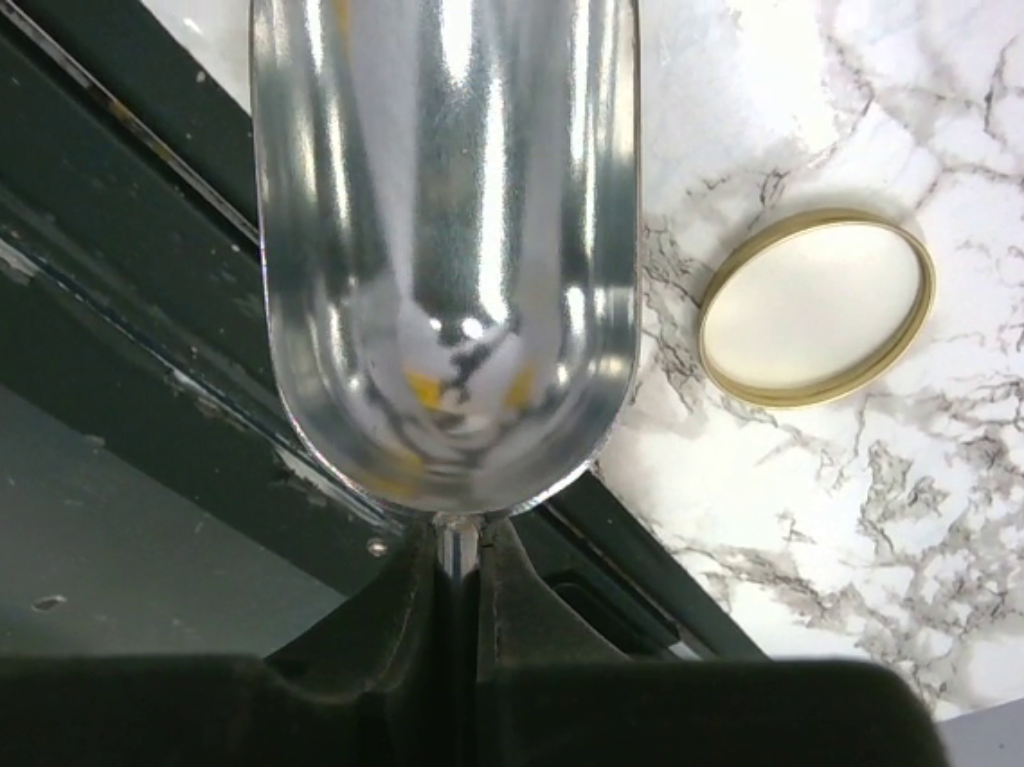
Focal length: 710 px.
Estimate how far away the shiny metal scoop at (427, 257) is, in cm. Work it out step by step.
Actual size ≈ 6.1 cm
Opposite edges: (263, 257), (636, 257)
Size in pixels = 636 - 263 = 373 px
Distance from the camera = focal length × actual size / size in pixels = 710 × 6.1 / 373 = 11.6 cm
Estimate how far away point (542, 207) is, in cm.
11.3
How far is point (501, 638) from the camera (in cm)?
8.2
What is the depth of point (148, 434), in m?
0.31
